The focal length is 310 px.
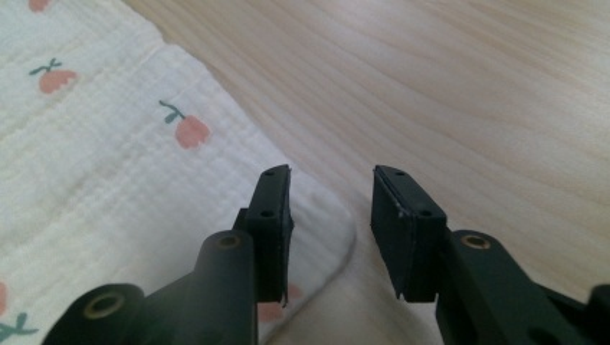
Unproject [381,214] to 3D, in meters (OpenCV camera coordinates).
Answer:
(0.022, 0.012, 0.088)

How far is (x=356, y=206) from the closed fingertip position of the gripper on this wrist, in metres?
0.014

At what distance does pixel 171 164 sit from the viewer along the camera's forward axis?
0.132 m

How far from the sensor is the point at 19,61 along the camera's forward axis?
0.166 metres

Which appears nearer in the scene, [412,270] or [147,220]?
[412,270]

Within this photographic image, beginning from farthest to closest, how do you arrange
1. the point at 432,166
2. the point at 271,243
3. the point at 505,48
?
1. the point at 505,48
2. the point at 432,166
3. the point at 271,243

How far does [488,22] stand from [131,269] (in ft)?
0.651

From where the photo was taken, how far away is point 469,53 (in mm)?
150

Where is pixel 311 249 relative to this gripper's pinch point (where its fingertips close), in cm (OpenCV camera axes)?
(-0.6, 2.1, 0.1)

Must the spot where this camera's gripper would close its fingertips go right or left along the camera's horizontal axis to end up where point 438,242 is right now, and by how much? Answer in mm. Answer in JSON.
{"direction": "right", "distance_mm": 22}

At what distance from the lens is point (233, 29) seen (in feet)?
0.547

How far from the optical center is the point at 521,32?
154mm

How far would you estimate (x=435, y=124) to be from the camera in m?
0.133

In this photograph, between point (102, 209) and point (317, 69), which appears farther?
point (317, 69)

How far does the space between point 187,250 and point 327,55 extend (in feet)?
0.360

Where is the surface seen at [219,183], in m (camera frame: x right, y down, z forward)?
(-0.034, 0.005, 0.127)

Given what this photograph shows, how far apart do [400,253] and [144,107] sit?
0.132 meters

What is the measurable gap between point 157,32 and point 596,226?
21.6 centimetres

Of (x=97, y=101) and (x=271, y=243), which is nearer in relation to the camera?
(x=271, y=243)

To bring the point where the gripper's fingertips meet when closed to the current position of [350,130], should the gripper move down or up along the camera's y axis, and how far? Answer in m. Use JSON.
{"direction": "up", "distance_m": 0.025}

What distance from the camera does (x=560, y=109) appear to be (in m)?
0.133

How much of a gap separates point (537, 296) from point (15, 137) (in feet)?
0.654

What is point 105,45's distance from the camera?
0.167 m

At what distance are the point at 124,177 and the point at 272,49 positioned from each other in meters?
0.092

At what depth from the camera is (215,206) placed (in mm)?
123

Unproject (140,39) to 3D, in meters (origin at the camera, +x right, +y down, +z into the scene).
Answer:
(-0.089, -0.072, 0.168)

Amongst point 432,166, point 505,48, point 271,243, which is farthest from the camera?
point 505,48
